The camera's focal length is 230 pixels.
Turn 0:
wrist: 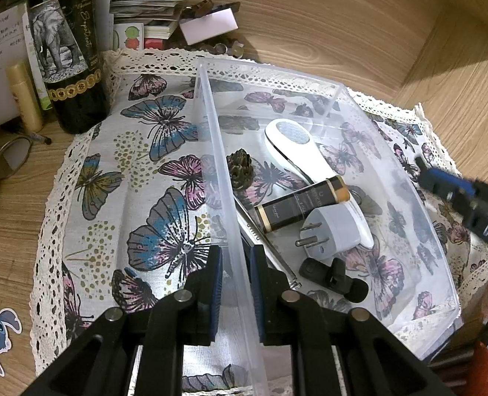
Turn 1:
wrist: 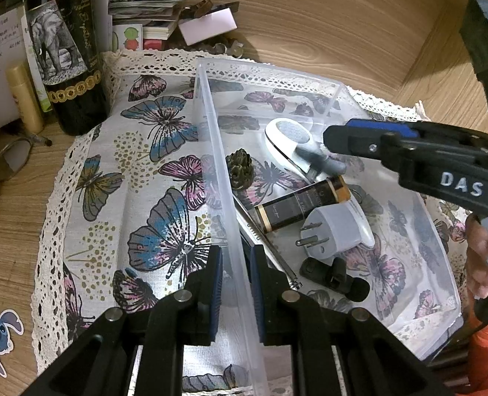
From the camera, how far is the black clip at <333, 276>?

It's roughly 14.8 centimeters from the lens.

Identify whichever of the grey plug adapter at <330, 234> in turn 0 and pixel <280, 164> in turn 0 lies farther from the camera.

pixel <280, 164> in turn 0

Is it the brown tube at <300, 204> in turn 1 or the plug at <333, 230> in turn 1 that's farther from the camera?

The brown tube.

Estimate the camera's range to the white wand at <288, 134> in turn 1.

About 19.4 centimeters from the camera.

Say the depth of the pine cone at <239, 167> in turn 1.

Close to 18.2 centimeters.

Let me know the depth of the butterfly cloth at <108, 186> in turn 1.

16.8 centimeters.

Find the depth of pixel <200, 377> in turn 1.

Its depth is about 10.9 centimeters.

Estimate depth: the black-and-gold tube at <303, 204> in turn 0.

Somewhere near 17.1 centimeters.

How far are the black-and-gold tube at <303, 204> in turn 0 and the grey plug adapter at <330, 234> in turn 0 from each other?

The distance is about 3.4 centimeters.

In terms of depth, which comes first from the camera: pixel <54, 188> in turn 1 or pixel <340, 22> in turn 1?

Looks like pixel <54, 188> in turn 1.

